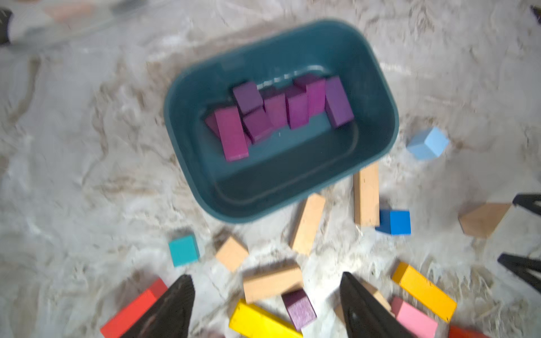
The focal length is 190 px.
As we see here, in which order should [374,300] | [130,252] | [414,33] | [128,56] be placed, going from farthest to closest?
1. [414,33]
2. [128,56]
3. [130,252]
4. [374,300]

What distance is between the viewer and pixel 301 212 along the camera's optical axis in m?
0.248

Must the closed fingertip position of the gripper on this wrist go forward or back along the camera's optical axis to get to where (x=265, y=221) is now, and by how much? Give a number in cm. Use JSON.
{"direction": "forward", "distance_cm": 15.7}

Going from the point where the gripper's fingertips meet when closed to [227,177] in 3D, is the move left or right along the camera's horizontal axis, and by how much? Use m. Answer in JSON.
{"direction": "left", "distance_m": 0.053}

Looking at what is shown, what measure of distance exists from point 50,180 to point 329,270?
36.2cm

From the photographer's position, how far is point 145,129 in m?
0.245

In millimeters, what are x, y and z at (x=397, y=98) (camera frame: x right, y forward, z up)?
(201, 295, 110)

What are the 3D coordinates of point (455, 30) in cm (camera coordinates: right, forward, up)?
(31.7, 32.2, 22.9)

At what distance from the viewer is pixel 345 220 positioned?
26.6 centimetres

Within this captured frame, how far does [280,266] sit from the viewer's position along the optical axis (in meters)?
0.250

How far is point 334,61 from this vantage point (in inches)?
10.04

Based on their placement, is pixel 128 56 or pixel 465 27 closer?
pixel 128 56

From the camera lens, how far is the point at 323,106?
0.266 meters

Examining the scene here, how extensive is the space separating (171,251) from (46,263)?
14.1 cm

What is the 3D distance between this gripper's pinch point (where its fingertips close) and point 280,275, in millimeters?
156

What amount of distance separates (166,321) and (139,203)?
0.684 ft

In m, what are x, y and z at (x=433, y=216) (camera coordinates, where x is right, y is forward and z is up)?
(0.249, 0.285, -0.059)

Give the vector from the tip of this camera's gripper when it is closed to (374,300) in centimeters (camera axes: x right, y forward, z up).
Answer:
(4.2, -2.1, 0.4)

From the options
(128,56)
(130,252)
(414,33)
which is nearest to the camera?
(130,252)

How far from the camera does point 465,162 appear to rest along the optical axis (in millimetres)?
301

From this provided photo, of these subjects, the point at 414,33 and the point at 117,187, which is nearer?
the point at 117,187

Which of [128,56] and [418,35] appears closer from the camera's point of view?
[128,56]

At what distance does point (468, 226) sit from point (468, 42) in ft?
0.952

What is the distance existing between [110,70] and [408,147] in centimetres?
42.2

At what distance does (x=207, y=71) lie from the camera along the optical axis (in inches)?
7.92

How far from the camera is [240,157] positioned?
0.771 feet

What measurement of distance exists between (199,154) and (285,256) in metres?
0.167
